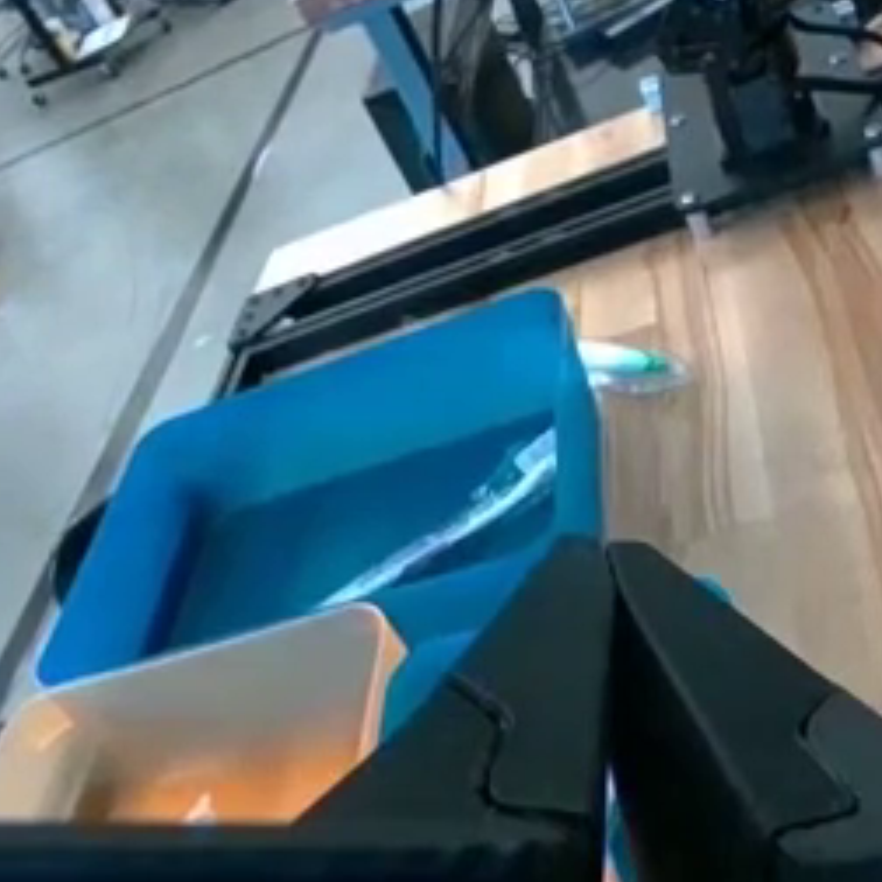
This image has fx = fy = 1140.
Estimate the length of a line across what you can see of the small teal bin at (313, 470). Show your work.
Physical size ≈ 27.0 cm
Edge pixels: (58, 619), (598, 425)
Size in the image = √((598 − 58)² + (619 − 425)²) = 574 px
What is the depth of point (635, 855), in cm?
9.1
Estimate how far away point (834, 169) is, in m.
0.637
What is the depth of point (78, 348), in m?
3.333
